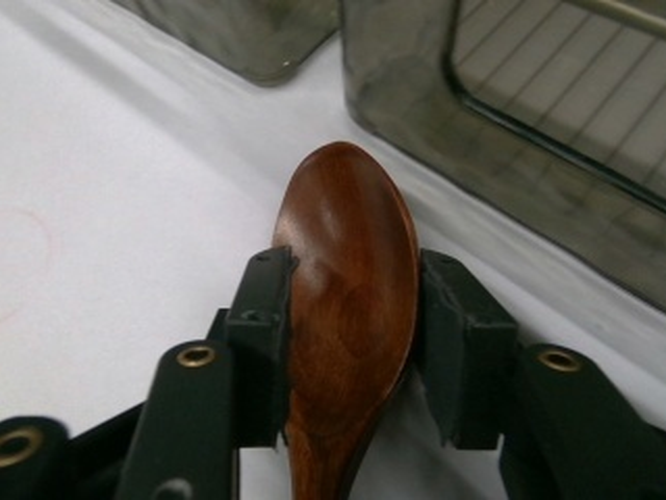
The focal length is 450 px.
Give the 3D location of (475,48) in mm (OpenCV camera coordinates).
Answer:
(45, -64, 147)

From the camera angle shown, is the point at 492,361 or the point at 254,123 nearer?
the point at 492,361

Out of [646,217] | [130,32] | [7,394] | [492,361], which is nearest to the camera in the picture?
[492,361]

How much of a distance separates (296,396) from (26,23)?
7.53 inches

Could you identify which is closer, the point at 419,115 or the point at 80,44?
the point at 419,115

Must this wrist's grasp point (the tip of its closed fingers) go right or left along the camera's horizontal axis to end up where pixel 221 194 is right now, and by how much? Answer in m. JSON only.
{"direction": "left", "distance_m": 0.035}

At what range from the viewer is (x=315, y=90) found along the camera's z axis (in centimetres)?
14.5

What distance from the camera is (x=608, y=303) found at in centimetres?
10.9

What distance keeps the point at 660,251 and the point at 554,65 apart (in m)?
0.074

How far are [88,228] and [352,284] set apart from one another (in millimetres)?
89

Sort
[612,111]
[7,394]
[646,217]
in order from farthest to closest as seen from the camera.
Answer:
[612,111] → [7,394] → [646,217]

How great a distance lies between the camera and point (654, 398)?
0.324 feet

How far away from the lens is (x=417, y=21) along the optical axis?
0.093 meters

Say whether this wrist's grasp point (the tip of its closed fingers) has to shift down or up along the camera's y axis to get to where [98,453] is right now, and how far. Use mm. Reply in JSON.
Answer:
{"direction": "down", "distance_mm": 20}

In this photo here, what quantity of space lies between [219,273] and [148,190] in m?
0.038

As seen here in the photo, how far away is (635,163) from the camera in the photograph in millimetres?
124

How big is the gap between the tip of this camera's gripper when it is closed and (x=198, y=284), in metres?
0.039

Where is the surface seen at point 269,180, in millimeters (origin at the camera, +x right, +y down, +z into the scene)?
(-19, -20, 132)

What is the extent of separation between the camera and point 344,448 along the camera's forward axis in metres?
0.076

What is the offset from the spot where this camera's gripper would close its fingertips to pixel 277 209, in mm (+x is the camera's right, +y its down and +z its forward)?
(-18, -18, 15)

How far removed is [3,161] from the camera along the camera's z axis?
0.475ft

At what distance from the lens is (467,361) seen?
0.222 feet

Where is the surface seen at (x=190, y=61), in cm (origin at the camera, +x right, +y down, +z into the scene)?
(-5.0, -6.6, 15.6)

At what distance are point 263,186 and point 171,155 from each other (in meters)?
0.033

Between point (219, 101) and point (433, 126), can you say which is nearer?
point (433, 126)

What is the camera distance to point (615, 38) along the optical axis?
0.472 feet

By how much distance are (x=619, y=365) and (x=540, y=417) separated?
60mm
